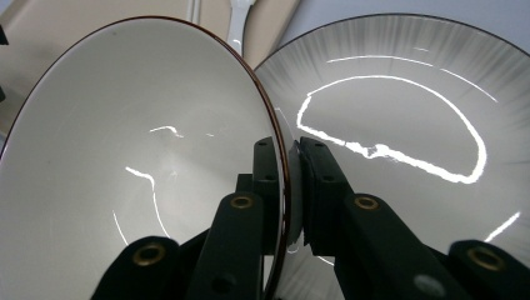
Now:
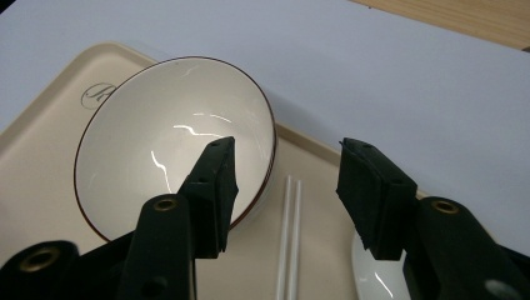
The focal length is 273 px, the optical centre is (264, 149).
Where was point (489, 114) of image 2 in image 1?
out of view
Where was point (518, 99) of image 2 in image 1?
out of view
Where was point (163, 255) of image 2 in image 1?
on the gripper
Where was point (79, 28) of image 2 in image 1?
out of view
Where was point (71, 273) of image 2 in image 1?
on the gripper
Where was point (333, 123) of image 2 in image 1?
out of view
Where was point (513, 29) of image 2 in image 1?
out of view
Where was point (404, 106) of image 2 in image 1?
out of view
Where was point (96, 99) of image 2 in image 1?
out of view
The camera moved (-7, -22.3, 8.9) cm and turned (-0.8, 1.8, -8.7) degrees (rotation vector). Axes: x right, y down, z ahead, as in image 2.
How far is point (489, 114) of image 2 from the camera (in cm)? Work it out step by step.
Match in image 1: out of view, so can't triangulate
Depth by eye ≈ 18.8 cm
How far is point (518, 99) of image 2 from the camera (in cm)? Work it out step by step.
Match in image 1: out of view, so can't triangulate
Depth by eye ≈ 18.9 cm
